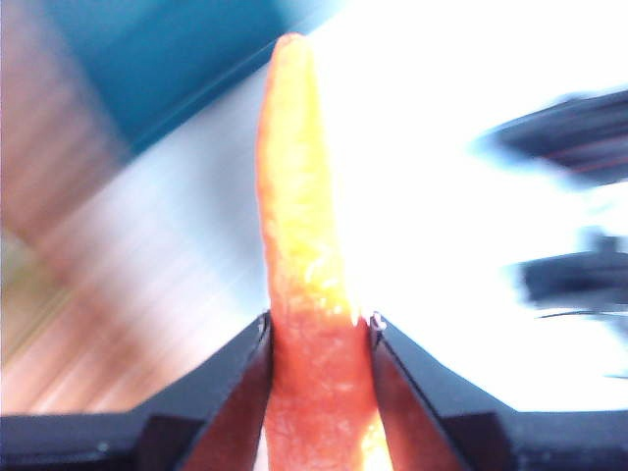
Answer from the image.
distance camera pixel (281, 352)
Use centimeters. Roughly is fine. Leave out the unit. 13
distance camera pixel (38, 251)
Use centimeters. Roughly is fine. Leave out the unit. 23
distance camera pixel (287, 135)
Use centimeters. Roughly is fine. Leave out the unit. 13
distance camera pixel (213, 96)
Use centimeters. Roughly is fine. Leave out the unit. 30
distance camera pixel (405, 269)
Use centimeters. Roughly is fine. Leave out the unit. 41
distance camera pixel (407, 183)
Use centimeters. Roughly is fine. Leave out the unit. 42
